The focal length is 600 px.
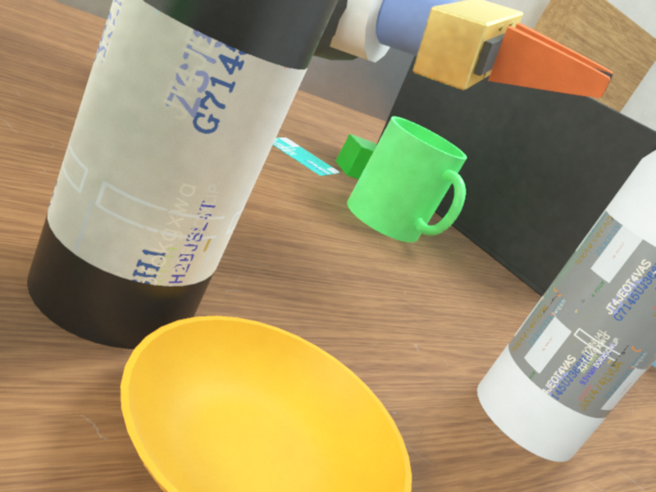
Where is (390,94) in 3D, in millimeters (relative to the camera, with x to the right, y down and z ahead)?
(123, -297, 1176)

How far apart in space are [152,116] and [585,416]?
0.309 meters

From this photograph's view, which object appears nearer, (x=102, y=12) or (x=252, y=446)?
(x=252, y=446)

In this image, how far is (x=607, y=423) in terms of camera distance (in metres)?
0.473

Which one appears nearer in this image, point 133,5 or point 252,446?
point 133,5

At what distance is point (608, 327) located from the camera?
351 mm

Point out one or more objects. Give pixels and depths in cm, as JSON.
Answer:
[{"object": "block", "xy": [355, 156], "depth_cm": 73.2}, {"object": "card", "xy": [303, 157], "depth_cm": 72.1}, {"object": "mug", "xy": [408, 182], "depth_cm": 59.3}, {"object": "laptop", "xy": [527, 166], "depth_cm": 67.9}]

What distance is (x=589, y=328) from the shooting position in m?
0.356

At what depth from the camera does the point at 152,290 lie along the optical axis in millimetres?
283

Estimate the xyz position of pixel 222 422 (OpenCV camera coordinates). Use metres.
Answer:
(-0.049, 0.082, 0.277)

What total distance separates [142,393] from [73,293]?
2.52 inches

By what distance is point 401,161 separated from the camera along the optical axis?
590 mm

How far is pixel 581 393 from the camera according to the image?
1.199ft

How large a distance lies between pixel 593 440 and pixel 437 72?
29.1 centimetres

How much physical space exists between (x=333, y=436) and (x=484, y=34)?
28.5 cm

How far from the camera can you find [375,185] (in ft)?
1.999

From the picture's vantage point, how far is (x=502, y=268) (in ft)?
2.309

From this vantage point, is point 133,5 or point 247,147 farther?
point 247,147
